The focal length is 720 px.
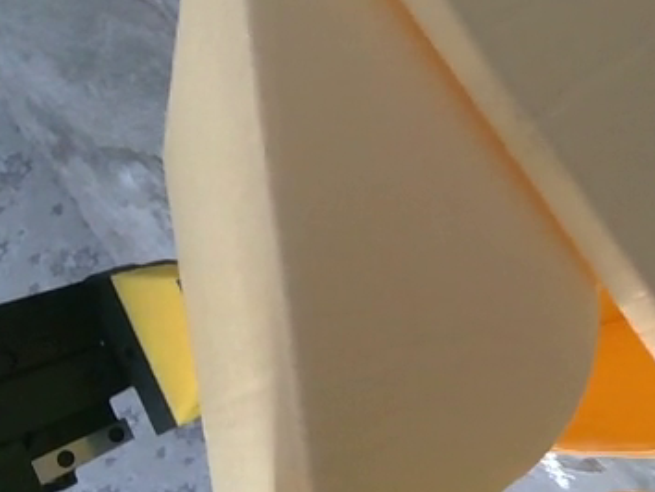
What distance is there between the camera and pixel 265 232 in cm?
8.2

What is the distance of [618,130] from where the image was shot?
0.264 ft

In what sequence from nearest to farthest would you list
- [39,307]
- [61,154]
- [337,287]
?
[337,287] < [39,307] < [61,154]

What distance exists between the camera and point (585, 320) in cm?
8.1

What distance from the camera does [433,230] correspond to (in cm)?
7.9

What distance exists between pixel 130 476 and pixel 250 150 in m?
0.829

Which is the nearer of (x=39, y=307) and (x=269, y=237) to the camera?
(x=269, y=237)

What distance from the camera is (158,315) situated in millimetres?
248

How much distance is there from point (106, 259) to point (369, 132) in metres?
0.762

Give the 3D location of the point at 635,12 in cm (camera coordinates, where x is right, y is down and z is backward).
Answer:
(3.8, -2.9, -8.5)

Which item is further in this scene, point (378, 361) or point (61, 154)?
point (61, 154)

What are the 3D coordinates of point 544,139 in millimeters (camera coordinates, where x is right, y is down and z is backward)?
(24, -12, -77)

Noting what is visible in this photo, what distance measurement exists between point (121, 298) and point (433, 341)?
20.0 centimetres

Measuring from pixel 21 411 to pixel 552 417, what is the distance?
0.704ft

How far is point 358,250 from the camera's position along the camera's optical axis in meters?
0.078

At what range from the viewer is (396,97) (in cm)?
7.9

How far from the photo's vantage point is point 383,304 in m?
0.079

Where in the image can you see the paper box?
(376, 296)
